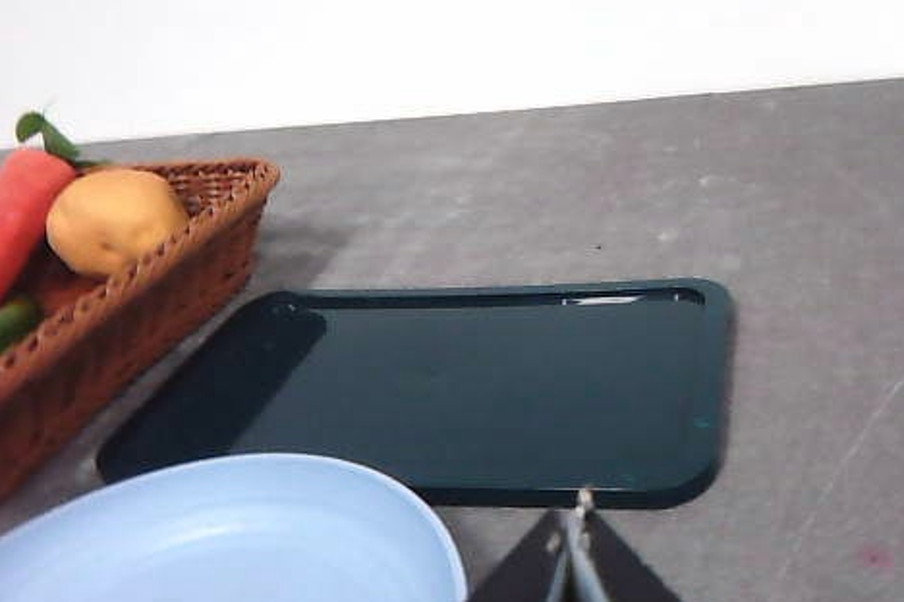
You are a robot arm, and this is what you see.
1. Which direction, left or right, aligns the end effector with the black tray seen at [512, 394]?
left
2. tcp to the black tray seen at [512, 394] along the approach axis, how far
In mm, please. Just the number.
235
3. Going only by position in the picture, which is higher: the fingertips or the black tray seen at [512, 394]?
The black tray seen at [512, 394]
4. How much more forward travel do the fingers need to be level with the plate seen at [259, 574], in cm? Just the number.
15.0
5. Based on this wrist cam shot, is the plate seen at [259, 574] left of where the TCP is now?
Yes
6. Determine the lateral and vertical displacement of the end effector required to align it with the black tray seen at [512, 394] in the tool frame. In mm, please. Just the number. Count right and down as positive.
-24, 78
